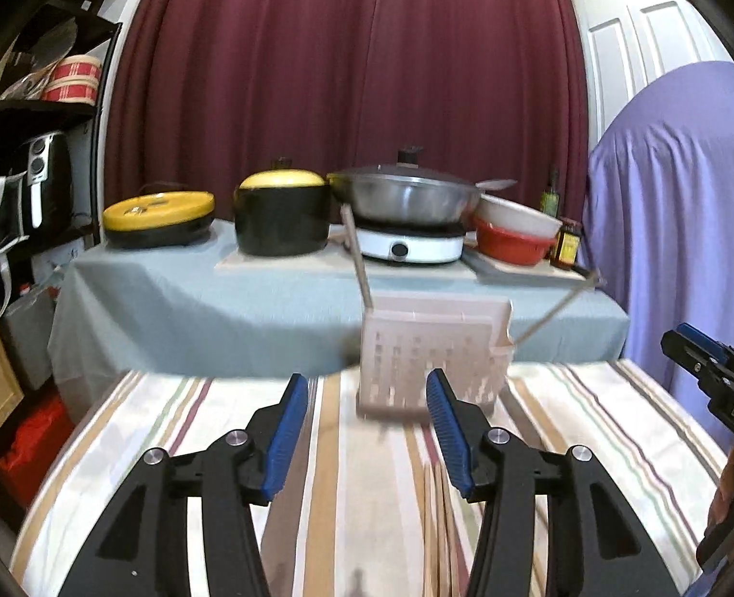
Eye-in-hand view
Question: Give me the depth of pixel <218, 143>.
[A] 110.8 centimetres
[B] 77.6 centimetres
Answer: [B] 77.6 centimetres

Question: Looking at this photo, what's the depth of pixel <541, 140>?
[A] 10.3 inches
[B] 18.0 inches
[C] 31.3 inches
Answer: [C] 31.3 inches

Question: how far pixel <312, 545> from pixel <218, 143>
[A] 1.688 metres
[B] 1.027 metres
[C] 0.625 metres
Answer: [B] 1.027 metres

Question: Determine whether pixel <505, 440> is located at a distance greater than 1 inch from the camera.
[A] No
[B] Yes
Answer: [B] Yes

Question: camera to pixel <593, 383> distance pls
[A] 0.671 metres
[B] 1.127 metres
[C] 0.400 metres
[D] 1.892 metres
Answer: [C] 0.400 metres

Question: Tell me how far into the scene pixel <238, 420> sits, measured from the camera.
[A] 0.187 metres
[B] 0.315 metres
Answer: [B] 0.315 metres

